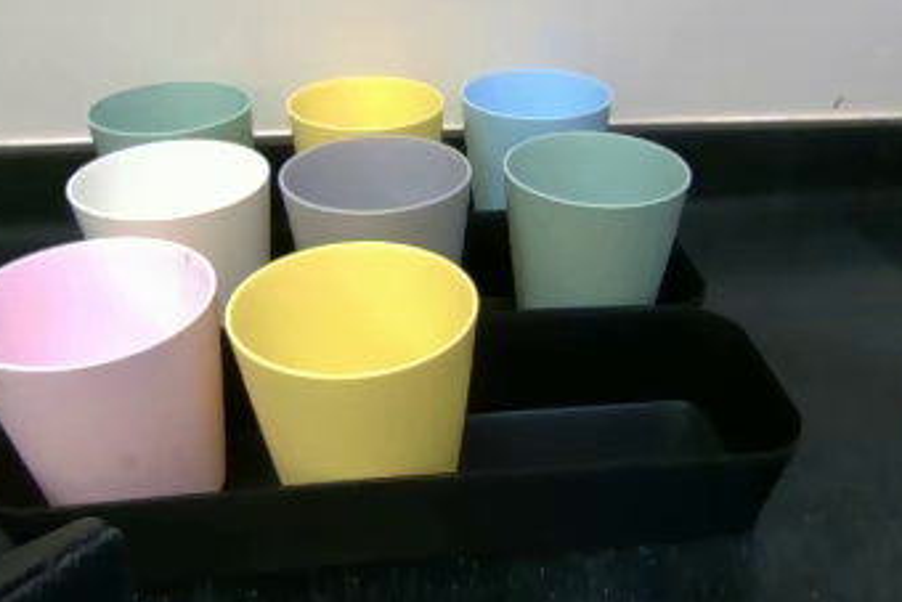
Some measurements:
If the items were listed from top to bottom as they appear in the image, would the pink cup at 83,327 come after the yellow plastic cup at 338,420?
no
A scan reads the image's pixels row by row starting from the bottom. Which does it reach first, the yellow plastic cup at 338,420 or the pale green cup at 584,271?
the yellow plastic cup
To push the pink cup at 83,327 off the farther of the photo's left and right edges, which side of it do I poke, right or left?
left
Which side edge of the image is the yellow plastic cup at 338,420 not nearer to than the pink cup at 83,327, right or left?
left
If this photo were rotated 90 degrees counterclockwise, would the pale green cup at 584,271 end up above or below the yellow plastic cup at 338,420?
above
